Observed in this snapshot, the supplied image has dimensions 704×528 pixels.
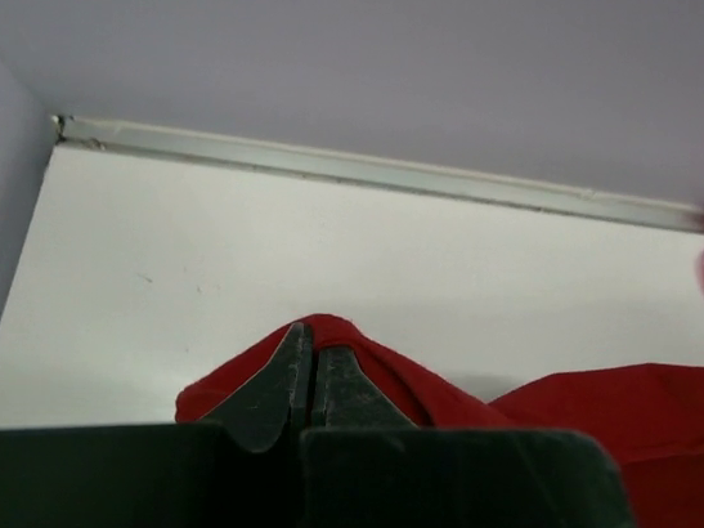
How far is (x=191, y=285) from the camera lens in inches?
19.69

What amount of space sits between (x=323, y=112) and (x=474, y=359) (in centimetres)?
28.6

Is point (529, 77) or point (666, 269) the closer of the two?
point (529, 77)

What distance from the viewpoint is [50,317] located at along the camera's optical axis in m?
0.478

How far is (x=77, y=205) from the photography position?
51.6 cm

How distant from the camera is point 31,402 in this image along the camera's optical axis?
45.2 cm

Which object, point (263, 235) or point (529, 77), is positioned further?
point (263, 235)

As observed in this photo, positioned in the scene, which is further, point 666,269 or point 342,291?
point 666,269

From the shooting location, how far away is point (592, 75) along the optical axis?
16.01 inches

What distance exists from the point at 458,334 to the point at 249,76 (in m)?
0.318

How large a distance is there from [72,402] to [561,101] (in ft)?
1.698

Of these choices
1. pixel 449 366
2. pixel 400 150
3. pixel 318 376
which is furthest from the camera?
pixel 400 150

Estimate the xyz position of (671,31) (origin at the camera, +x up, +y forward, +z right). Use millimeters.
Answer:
(163, 359, 224)

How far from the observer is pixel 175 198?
527 mm

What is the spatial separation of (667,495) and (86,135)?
64.8 centimetres

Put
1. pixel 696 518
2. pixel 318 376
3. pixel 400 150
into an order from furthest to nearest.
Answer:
pixel 400 150, pixel 696 518, pixel 318 376

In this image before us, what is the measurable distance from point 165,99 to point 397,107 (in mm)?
232

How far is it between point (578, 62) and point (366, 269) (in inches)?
10.29

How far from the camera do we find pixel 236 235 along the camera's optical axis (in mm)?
521

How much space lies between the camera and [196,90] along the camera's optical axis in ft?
1.592

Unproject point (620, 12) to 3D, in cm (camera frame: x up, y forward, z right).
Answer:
(17.1, 34.7, 18.2)

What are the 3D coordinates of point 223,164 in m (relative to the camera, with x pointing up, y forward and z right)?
(0.109, 0.551, -0.141)

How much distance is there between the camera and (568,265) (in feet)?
1.784
